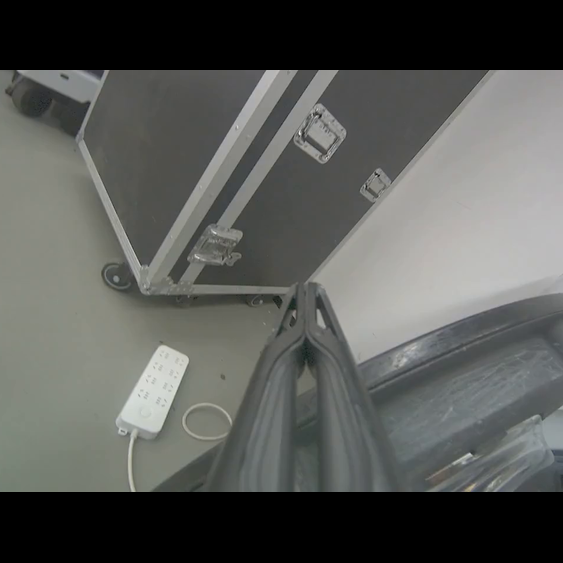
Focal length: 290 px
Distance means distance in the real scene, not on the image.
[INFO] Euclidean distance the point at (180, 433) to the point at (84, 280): 568 mm
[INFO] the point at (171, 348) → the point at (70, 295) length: 325 mm
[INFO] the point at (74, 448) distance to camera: 597 mm
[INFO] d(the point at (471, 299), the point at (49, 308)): 1274 mm
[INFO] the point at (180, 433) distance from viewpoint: 733 mm
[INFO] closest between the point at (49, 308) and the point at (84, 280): The point at (49, 308)
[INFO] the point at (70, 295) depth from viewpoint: 879 mm
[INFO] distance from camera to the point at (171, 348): 928 mm
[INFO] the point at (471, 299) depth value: 920 mm
